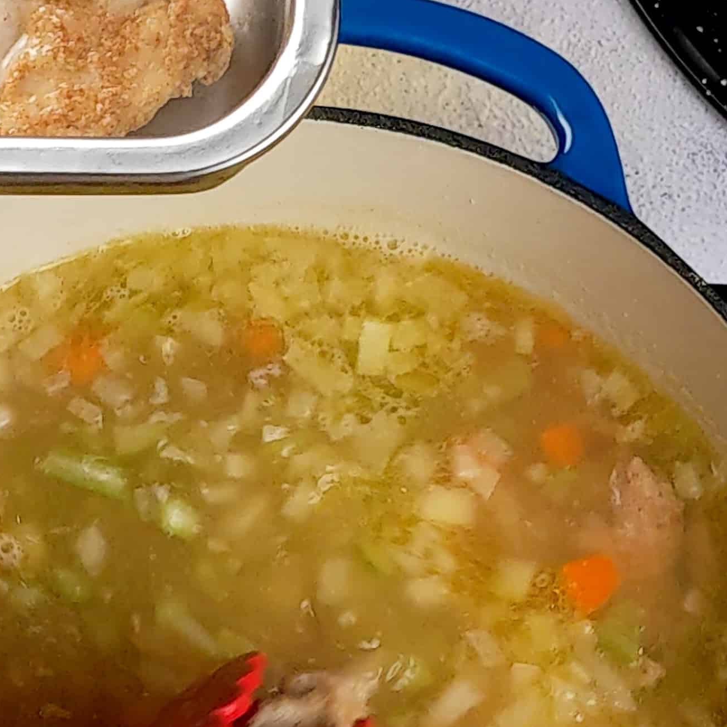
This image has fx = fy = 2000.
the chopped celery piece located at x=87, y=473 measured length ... 2.4 centimeters
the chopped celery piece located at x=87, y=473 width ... 0.9 centimeters
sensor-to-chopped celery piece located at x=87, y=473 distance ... 51.5 centimeters
